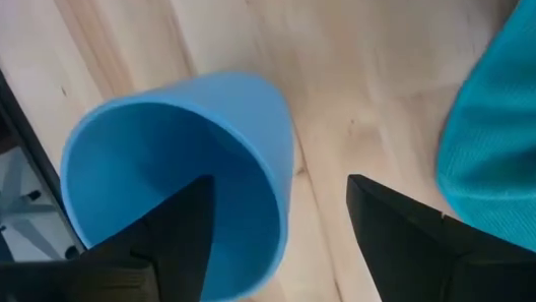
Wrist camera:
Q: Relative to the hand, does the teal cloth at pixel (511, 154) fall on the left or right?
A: Right
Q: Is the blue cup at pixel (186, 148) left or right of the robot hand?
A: Left
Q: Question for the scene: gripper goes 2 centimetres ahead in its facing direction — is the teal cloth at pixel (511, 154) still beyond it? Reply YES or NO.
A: YES
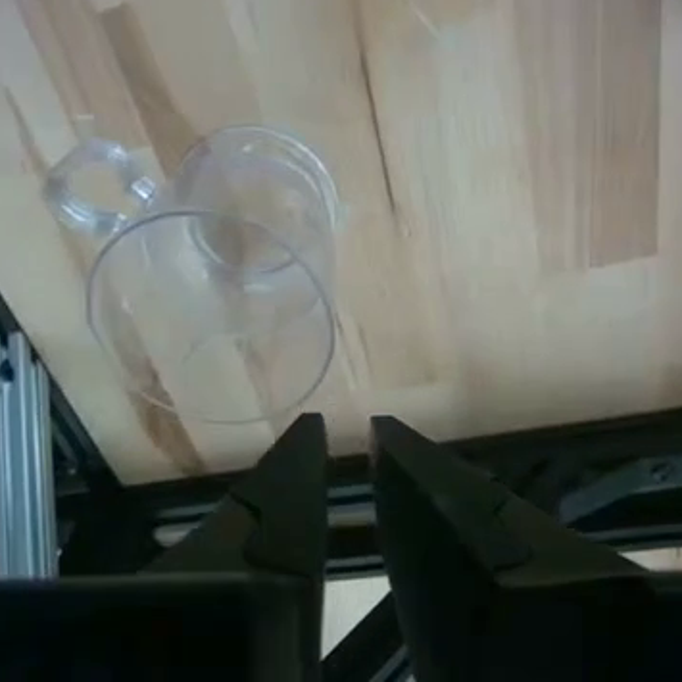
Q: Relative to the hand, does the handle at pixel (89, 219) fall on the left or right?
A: Left
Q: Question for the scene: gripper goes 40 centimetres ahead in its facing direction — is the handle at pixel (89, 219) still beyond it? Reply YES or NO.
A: NO
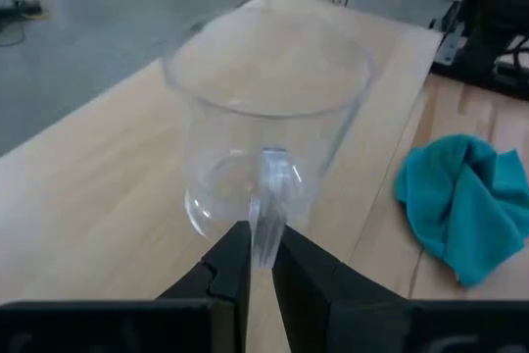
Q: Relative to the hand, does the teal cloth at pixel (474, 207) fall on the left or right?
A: Right
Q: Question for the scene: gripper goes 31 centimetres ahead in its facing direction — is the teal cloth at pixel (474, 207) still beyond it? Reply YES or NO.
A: NO
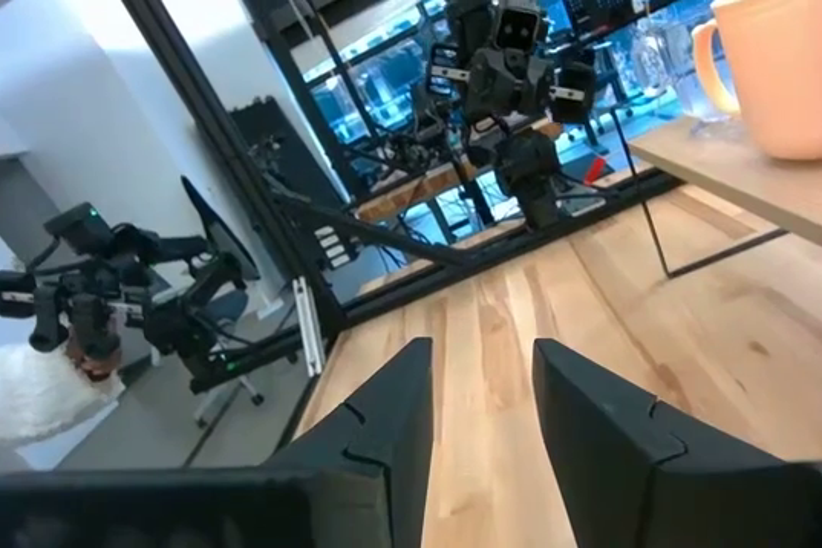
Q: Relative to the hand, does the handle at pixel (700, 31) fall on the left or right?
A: Right
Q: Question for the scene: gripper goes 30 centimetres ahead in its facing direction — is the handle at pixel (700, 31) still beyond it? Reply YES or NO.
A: NO
